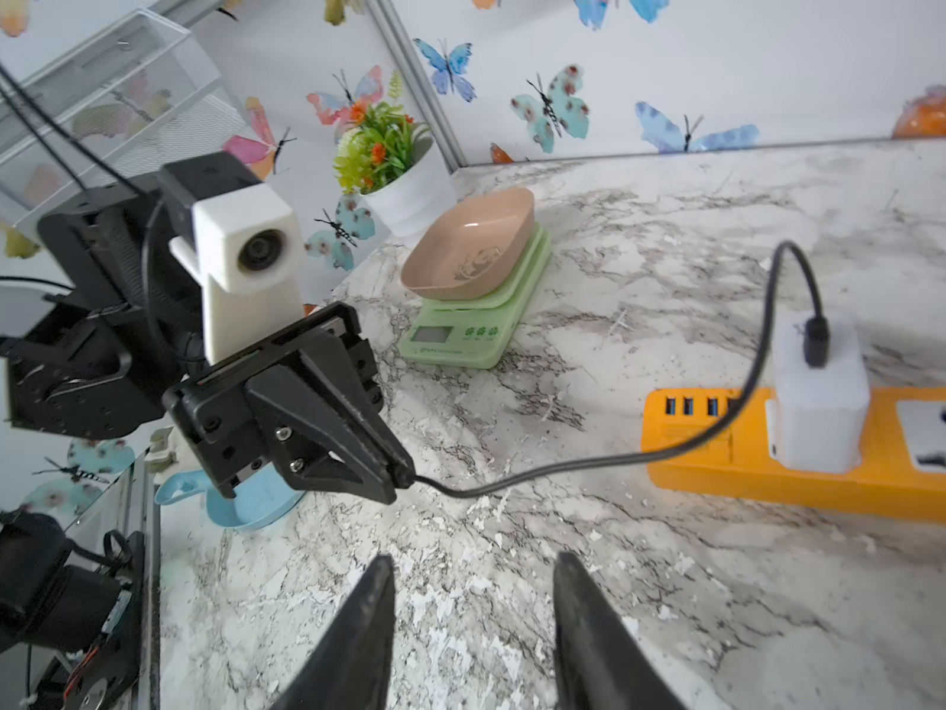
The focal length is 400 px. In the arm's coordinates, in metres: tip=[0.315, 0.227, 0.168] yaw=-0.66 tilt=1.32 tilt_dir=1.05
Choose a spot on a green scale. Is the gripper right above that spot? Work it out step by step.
Green scale: at (461, 333)
Going straight down, the gripper lands at: (616, 701)
Gap right in the image ≈ -0.076 m
Gap up in the image ≈ 0.271 m
Image right, in the arm's axes = (cos(yaw), sin(yaw)) = (cos(-0.66), sin(-0.66)) = (0.790, -0.613)
Image up, in the arm's axes = (-sin(yaw), cos(yaw)) = (0.613, 0.790)
Move = gap right × image right + gap up × image up = -0.076 × (0.790, -0.613) + 0.271 × (0.613, 0.790) = (0.106, 0.261) m
Goal = tip + move = (0.315, 0.227) + (0.106, 0.261) = (0.421, 0.488) m
Length of the move = √(0.106² + 0.261²) = 0.282 m
Lined up (within 0.02 m)? 0.282 ≥ 0.02, so no
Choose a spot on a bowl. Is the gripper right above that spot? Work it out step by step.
Bowl: at (465, 255)
Going straight down, the gripper lands at: (616, 701)
Gap right in the image ≈ -0.061 m
Gap up in the image ≈ 0.373 m
Image right, in the arm's axes = (cos(yaw), sin(yaw)) = (cos(-0.66), sin(-0.66)) = (0.790, -0.613)
Image up, in the arm's axes = (-sin(yaw), cos(yaw)) = (0.613, 0.790)
Move = gap right × image right + gap up × image up = -0.061 × (0.790, -0.613) + 0.373 × (0.613, 0.790) = (0.180, 0.332) m
Goal = tip + move = (0.315, 0.227) + (0.180, 0.332) = (0.495, 0.559) m
Length of the move = √(0.180² + 0.332²) = 0.378 m
Lined up (within 0.02 m)? 0.378 ≥ 0.02, so no
